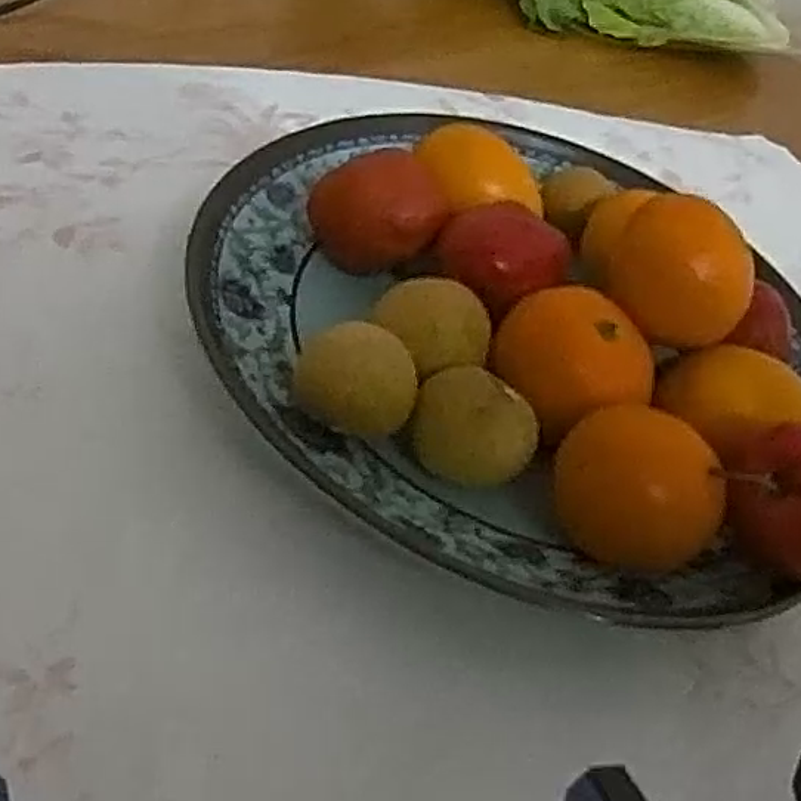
Prompt: If I exchange the positions of the red apple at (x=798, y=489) and the green-yellow fruit at (x=355, y=376), which way does the green-yellow fruit at (x=355, y=376) travel in this photo, left or right? Format: JSON
Response: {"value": "right"}

Prompt: If you stood behind the camera looking the way it points, which hand would be on the side of the red apple: left or right? Format: JSON
Response: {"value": "right"}

Prompt: Would the patterned plate at (x=263, y=288) be left of centre in a horizontally flipped copy of this image? Format: JSON
Response: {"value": "no"}

Prompt: Suppose the planner mirrors the frame horizontally. Which side, right or left, holds the patterned plate at (x=263, y=288)? Format: JSON
Response: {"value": "right"}

